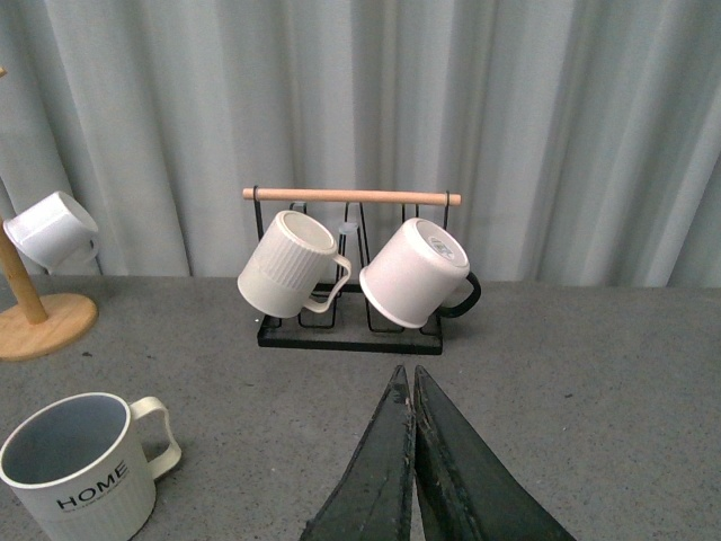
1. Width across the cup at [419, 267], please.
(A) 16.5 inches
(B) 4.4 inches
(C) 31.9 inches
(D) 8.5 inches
B
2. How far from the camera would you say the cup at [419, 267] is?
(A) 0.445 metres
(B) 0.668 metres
A
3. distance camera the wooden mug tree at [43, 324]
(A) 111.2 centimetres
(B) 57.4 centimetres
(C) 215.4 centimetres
B
